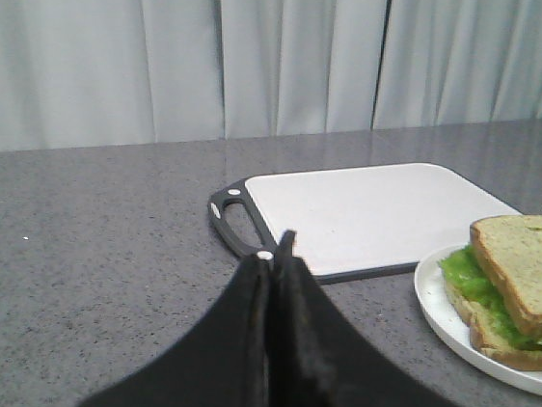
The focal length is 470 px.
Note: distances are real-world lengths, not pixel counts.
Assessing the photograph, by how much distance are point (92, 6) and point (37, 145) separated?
0.226 meters

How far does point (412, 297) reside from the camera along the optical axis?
0.423 meters

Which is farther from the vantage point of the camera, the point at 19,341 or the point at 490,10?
the point at 490,10

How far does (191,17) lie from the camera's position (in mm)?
702

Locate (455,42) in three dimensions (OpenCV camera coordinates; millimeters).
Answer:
(333, -290, 842)

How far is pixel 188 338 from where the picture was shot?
0.080 metres

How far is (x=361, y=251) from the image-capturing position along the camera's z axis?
1.562 feet

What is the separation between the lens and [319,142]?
2.637 ft

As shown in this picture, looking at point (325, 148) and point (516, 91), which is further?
point (516, 91)

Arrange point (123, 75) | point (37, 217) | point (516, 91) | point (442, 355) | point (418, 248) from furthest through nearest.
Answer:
point (516, 91) > point (123, 75) > point (37, 217) > point (418, 248) > point (442, 355)

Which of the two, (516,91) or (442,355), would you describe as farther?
(516,91)

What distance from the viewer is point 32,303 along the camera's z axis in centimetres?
40.2

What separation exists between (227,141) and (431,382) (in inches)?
21.44

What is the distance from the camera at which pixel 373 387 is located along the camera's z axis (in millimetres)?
66

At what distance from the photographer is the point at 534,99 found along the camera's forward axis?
0.959 m

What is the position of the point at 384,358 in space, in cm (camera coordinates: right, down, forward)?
(1.8, 2.4, 7.6)

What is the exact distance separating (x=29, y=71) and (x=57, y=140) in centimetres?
10.7

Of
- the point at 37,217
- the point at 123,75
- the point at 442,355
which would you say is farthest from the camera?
the point at 123,75

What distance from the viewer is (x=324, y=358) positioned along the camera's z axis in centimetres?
7.4

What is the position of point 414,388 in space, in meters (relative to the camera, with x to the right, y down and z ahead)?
(0.020, 0.026, 0.067)

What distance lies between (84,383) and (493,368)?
0.277 meters

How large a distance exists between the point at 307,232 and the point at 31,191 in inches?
13.78
